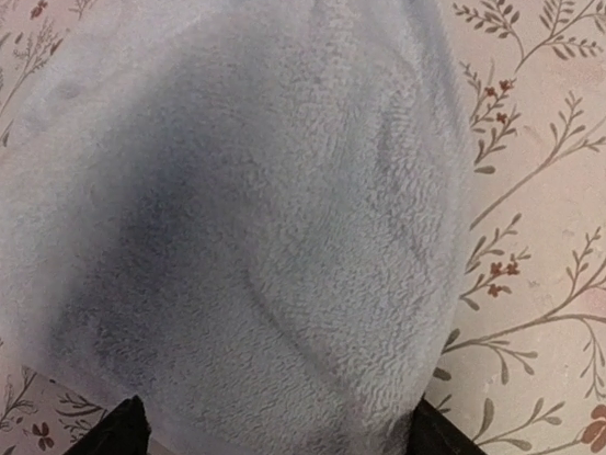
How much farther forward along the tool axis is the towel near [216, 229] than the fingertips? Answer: 4 cm
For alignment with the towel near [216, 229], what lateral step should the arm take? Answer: left by 2 cm
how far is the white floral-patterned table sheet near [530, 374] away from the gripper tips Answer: 8 cm
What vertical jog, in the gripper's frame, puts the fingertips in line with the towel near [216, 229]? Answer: up by 4 cm
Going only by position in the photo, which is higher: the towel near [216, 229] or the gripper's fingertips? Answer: the towel near [216, 229]
